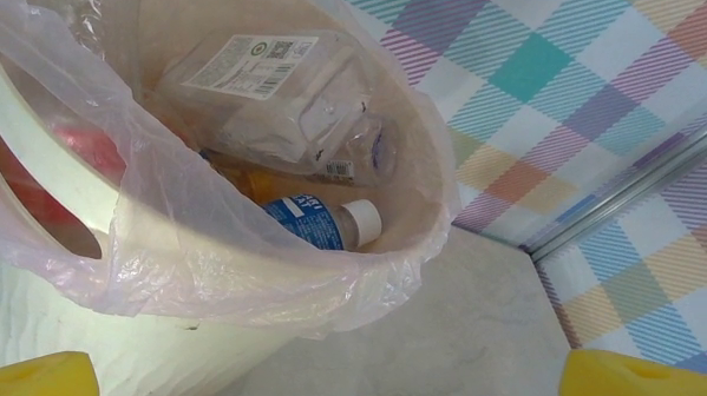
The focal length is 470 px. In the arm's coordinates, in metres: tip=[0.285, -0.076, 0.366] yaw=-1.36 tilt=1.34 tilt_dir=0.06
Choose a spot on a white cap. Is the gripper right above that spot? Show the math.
White cap: at (362, 211)
Spot straight below the gripper: below the picture
Error right in the picture ≈ 0.088 m
Error up in the picture ≈ 0.180 m
Picture right, in the arm's axes = (cos(yaw), sin(yaw)) = (cos(-1.36), sin(-1.36)) = (0.209, -0.978)
Picture up, in the arm's axes = (-sin(yaw), cos(yaw)) = (0.978, 0.209)
Move = error right × picture right + error up × picture up = 0.088 × (0.209, -0.978) + 0.180 × (0.978, 0.209) = (0.194, -0.048) m
Goal = tip + move = (0.285, -0.076) + (0.194, -0.048) = (0.479, -0.124) m
Distance to move = √(0.194² + (-0.048)²) = 0.200 m
Lined up (within 0.02 m)? 0.200 ≥ 0.02, so no
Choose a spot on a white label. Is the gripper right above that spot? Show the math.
White label: at (250, 66)
Spot straight below the gripper: below the picture
Error right in the picture ≈ -0.014 m
Error up in the picture ≈ 0.237 m
Picture right, in the arm's axes = (cos(yaw), sin(yaw)) = (cos(-1.36), sin(-1.36)) = (0.209, -0.978)
Picture up, in the arm's axes = (-sin(yaw), cos(yaw)) = (0.978, 0.209)
Move = error right × picture right + error up × picture up = -0.014 × (0.209, -0.978) + 0.237 × (0.978, 0.209) = (0.229, 0.063) m
Goal = tip + move = (0.285, -0.076) + (0.229, 0.063) = (0.514, -0.013) m
Distance to move = √(0.229² + 0.063²) = 0.238 m
Lined up (within 0.02 m)? 0.238 ≥ 0.02, so no
